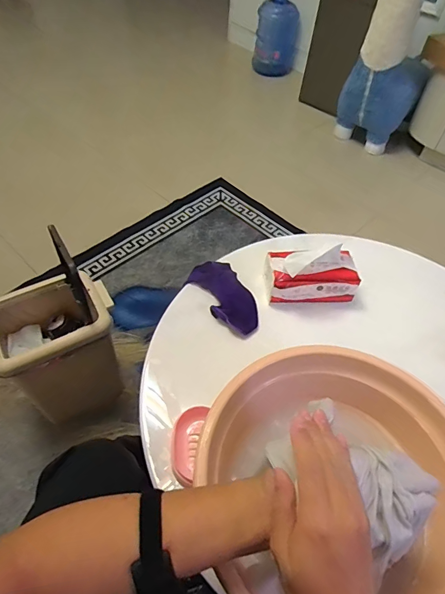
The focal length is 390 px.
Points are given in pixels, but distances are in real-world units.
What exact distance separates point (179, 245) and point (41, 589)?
1.232m

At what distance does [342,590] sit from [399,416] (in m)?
0.549

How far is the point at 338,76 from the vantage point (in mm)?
2135

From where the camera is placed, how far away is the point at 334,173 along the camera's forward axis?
2.076 m

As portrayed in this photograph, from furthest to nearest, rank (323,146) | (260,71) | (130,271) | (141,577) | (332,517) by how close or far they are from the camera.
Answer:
(260,71)
(323,146)
(130,271)
(141,577)
(332,517)

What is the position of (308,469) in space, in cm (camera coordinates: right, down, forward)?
(7.3, 14.7, 33.2)

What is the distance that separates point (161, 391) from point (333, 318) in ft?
1.251

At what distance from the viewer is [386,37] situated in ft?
5.241

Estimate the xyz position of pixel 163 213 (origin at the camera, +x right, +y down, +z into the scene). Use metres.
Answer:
(-0.240, -0.338, 1.574)

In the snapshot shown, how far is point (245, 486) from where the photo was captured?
0.370m

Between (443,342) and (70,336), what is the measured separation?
2.475 feet

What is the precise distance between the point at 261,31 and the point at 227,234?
163.2cm

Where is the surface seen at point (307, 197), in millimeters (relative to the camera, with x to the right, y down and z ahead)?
(402, -469, 1840)

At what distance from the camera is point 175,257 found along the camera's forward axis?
1432 millimetres

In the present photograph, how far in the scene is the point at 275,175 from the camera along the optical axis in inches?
79.41

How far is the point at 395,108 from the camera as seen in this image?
1857 mm

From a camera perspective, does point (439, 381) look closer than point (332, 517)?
No

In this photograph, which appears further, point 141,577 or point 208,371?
point 208,371

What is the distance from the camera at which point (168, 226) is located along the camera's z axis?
61.83 inches

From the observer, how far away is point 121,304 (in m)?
1.246

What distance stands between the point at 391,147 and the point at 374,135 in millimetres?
142

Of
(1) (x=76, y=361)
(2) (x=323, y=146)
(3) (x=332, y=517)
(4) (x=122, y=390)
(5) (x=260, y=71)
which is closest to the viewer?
(3) (x=332, y=517)

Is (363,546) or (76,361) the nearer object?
(363,546)
